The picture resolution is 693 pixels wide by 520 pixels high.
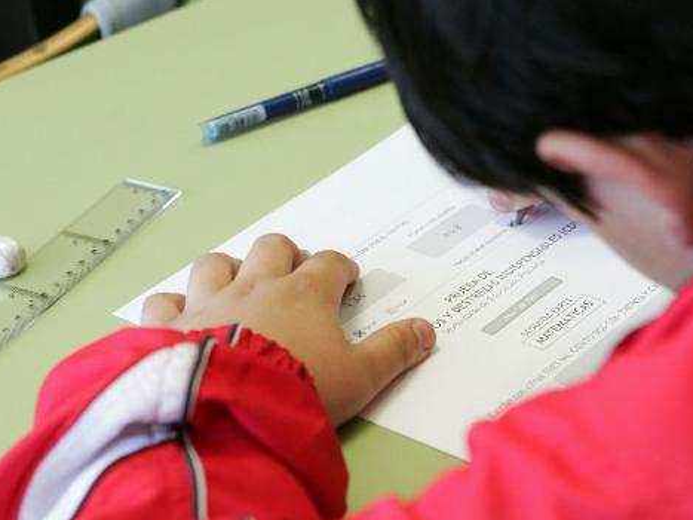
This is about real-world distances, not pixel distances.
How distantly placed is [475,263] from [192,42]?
0.50m

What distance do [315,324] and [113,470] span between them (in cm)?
18

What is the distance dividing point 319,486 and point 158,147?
0.46 metres

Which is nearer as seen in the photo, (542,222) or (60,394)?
(60,394)

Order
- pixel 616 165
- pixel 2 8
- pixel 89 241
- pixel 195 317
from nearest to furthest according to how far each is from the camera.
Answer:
pixel 616 165, pixel 195 317, pixel 89 241, pixel 2 8

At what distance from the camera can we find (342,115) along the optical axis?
39.6 inches

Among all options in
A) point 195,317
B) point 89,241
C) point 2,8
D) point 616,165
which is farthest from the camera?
point 2,8

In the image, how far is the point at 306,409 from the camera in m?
0.65

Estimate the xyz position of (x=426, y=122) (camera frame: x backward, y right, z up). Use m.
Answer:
(-0.58, 0.04, 0.07)

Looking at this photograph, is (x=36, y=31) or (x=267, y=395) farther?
(x=36, y=31)

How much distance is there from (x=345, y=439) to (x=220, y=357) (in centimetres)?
9

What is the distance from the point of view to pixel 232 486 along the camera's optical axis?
1.97ft

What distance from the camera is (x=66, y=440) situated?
0.61 m

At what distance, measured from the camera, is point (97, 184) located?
0.97 meters

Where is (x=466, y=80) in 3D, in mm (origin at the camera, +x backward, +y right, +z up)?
(-523, 54, 80)

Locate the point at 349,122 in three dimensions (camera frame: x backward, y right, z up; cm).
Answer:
(-99, 0, 12)

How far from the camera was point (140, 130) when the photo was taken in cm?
104

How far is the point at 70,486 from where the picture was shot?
61cm

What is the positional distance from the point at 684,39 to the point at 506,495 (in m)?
0.19

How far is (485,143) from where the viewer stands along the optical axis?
55 centimetres

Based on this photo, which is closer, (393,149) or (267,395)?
(267,395)

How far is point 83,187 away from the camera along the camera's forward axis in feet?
3.18

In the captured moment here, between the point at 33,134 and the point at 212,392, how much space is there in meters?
0.52
